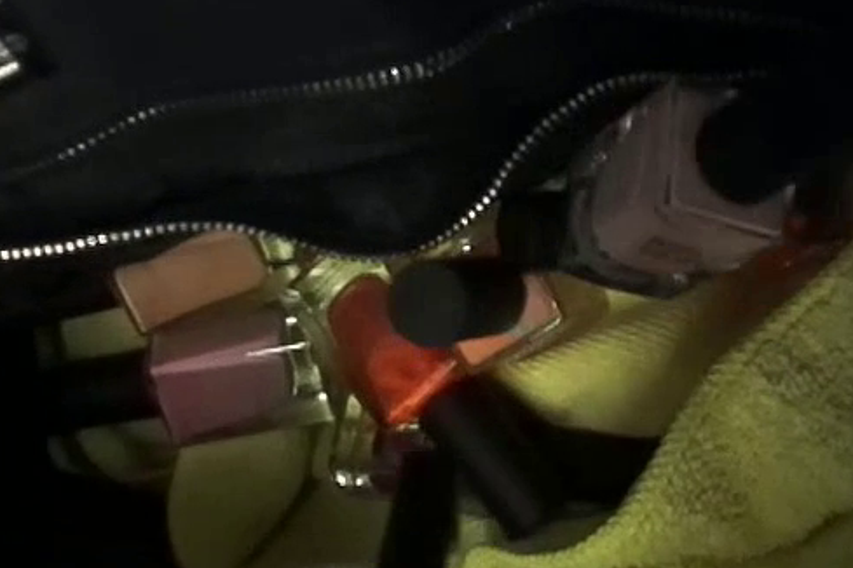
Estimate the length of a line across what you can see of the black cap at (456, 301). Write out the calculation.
Physical span ≈ 2.9 cm
Edge pixels: (390, 311), (527, 291)
Apparent span = √((527 − 390)² + (311 − 291)²) = 138 px
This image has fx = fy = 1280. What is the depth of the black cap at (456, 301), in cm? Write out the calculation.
Depth = focal length × physical span / apparent span = 1280 × 2.9 / 138 = 26.9 cm
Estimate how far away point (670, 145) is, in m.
0.223
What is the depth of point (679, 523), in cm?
26.7
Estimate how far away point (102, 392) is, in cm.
31.3
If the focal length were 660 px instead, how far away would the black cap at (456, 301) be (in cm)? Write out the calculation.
Depth = focal length × physical span / apparent span = 660 × 2.9 / 138 = 13.9 cm
